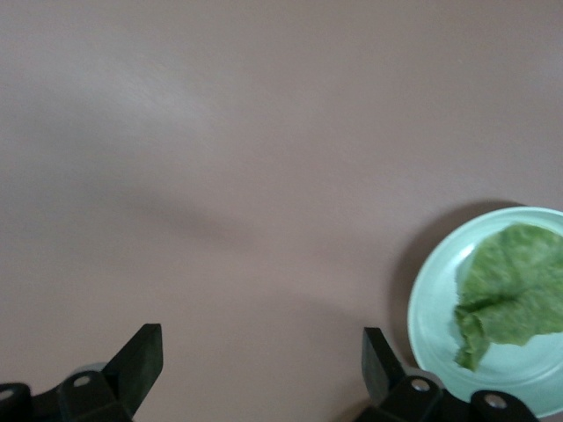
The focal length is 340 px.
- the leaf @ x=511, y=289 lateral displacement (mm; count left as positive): -217
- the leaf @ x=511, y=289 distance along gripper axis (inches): 6
